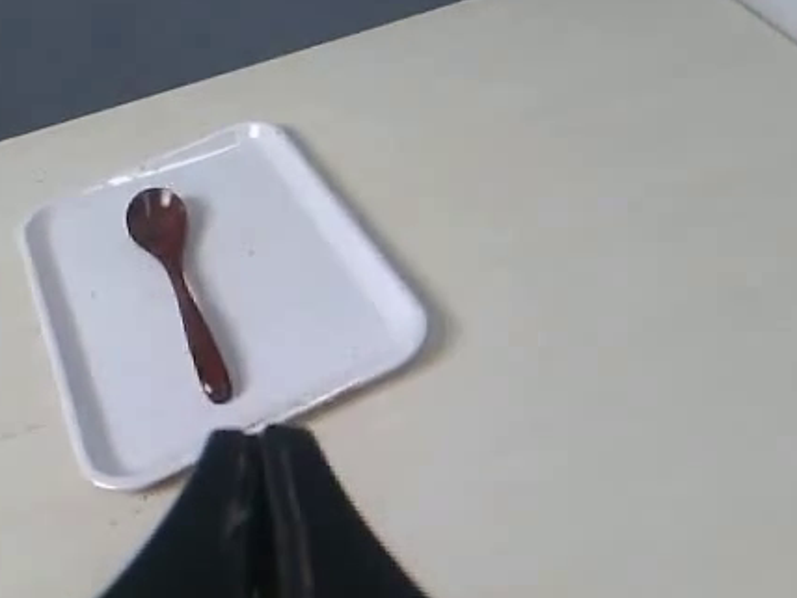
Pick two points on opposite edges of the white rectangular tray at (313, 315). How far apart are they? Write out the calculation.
Real size ≈ 19.4 cm
Opposite edges: (53, 366), (356, 223)
Apparent size = √((356 - 53)² + (366 - 223)²) = 335 px
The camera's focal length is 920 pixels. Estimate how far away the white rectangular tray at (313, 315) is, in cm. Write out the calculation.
Distance = focal length · real size / apparent size = 920 · 19.4 / 335 = 53.3 cm
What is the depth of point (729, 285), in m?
0.46
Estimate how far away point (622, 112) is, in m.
0.58
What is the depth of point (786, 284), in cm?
45.6
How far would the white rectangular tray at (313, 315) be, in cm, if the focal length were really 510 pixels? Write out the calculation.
Distance = focal length · real size / apparent size = 510 · 19.4 / 335 = 29.5 cm
